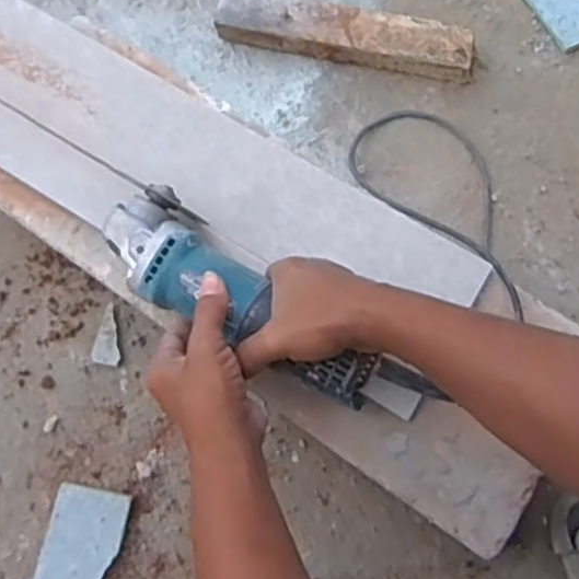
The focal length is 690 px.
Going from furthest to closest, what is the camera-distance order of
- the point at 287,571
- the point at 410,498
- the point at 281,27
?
the point at 281,27, the point at 410,498, the point at 287,571

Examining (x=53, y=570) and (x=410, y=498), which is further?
(x=53, y=570)

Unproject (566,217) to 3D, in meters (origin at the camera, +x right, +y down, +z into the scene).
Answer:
(0.286, -0.074, 0.691)

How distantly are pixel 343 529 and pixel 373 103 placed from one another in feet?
1.413

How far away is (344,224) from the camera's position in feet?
1.991

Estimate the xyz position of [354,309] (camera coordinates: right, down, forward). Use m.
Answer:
(0.043, 0.012, 0.461)

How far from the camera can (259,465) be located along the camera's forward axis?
479 mm

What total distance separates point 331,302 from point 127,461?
330 mm

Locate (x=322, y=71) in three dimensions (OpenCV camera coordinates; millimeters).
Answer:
(37, -245, 757)

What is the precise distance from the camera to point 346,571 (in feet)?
2.173

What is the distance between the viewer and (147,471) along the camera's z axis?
70.0cm

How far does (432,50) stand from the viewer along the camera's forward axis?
710 millimetres

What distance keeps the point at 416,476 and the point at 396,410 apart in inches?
2.04

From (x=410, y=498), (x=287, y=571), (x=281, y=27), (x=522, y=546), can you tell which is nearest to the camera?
(x=287, y=571)

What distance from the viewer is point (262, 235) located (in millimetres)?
612

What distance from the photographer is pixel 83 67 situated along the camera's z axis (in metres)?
0.667

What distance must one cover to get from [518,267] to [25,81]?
51.7cm

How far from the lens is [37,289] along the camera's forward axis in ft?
2.460

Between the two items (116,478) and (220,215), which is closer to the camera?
(220,215)

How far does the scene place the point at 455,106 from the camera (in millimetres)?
733

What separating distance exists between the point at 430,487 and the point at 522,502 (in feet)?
0.243
